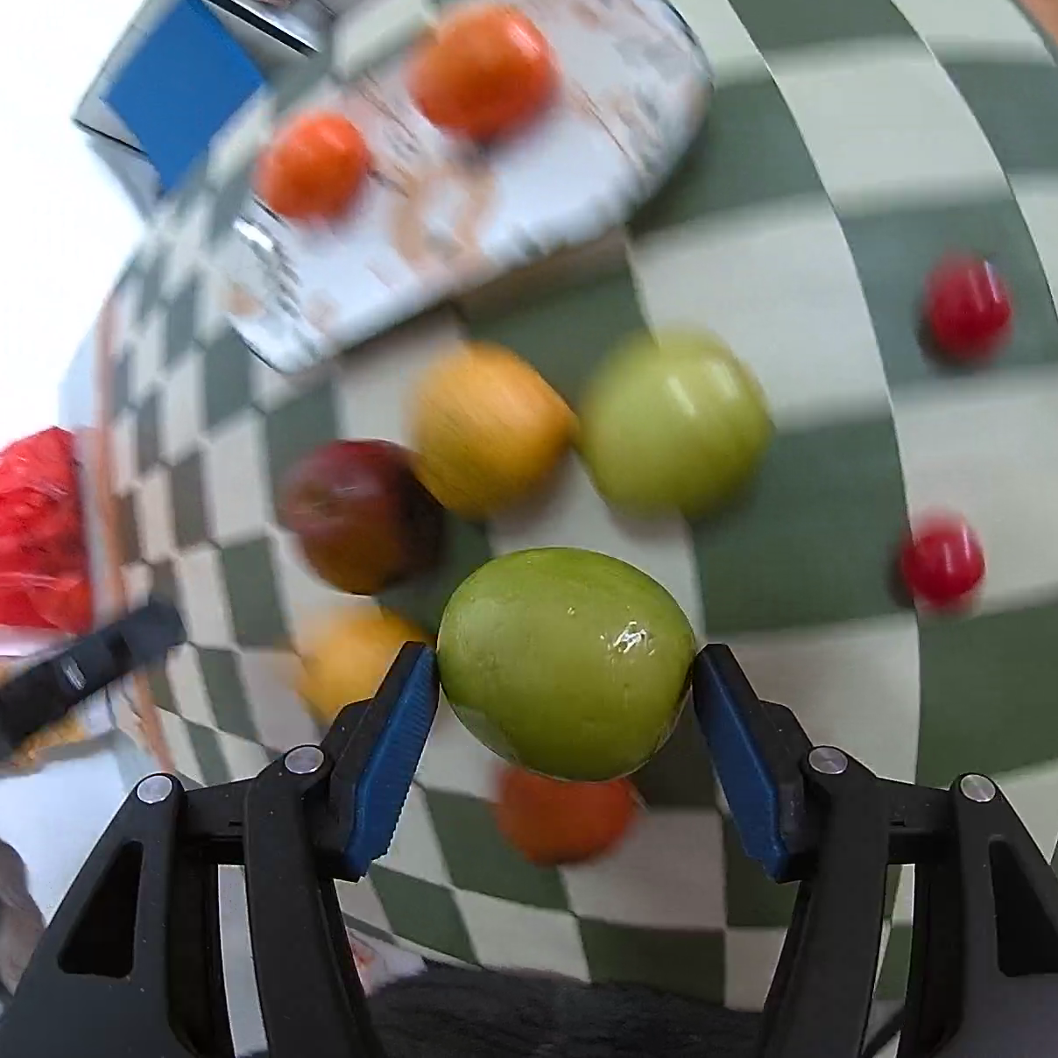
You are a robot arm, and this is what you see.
Which way, closer to the camera or farther from it, must the green fruit at [565, 656] be carried to arrive at the orange fruit at [312, 170]?
a. closer b. farther
b. farther
Is the green fruit at [565, 656] too wide relative to a 2.9 cm gripper opening?
a. Yes b. No
a. Yes
Picture the camera frozen in place: which way must the orange fruit at [312, 170] move to reach the horizontal centre of the image?
a. left b. right
b. right
The orange fruit at [312, 170] is where the green fruit at [565, 656] has to end up. Which way does it move, left or right?
a. left b. right
a. left
Is the orange fruit at [312, 170] down or up from the green fruit at [565, 656] as it appears in the image?
a. down b. up
b. up
